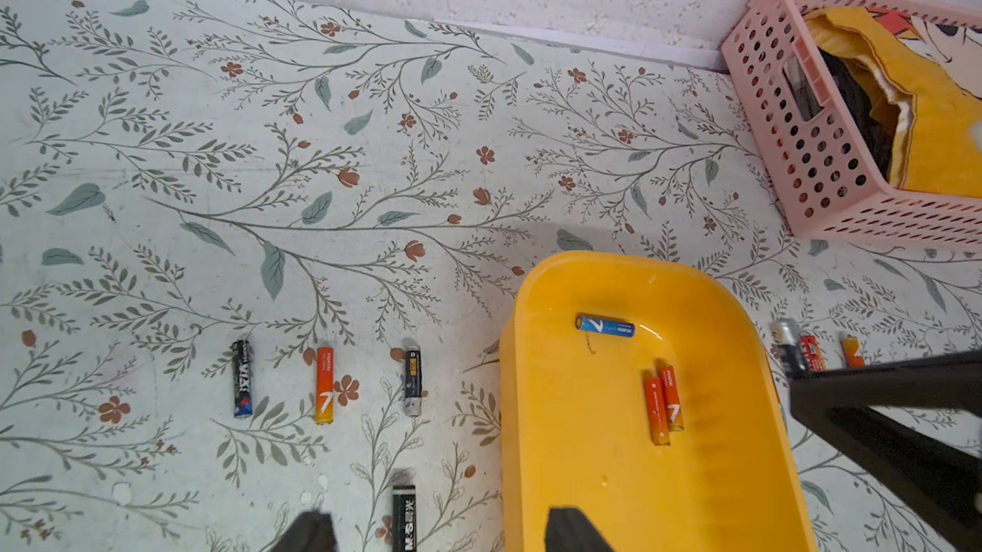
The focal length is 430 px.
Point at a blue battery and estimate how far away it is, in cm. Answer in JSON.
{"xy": [587, 323], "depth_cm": 31.1}
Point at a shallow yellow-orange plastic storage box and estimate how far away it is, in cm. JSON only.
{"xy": [698, 512], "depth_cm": 28.4}
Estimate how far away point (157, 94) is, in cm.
32.0
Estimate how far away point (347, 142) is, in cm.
34.0
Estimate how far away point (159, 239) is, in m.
0.283
